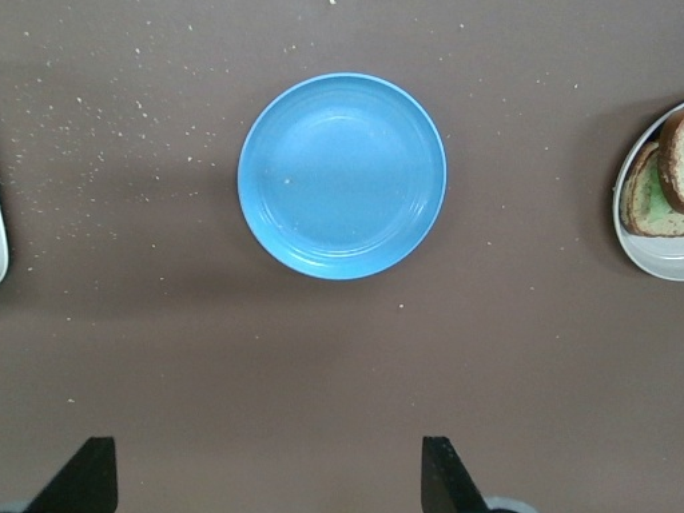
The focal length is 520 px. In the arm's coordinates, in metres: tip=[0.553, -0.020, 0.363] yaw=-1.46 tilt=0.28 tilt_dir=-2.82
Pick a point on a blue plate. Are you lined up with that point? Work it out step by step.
Blue plate: pixel (342, 173)
Spot straight below the gripper: (269, 185)
Offset right in the picture ≈ 0.071 m
Offset up in the picture ≈ 0.009 m
Picture right, in the arm's axes = (cos(yaw), sin(yaw)) = (cos(-1.46), sin(-1.46)) = (0.111, -0.994)
Picture up, in the arm's axes = (-sin(yaw), cos(yaw)) = (0.994, 0.111)
Move = offset right · picture right + offset up · picture up = 0.071 · (0.111, -0.994) + 0.009 · (0.994, 0.111) = (0.017, -0.070) m
New position = tip + move = (0.553, -0.020) + (0.017, -0.070) = (0.570, -0.090) m
Distance to move = √(0.017² + (-0.070)²) = 0.072 m
Lined up (within 0.02 m)? 0.072 ≥ 0.02, so no
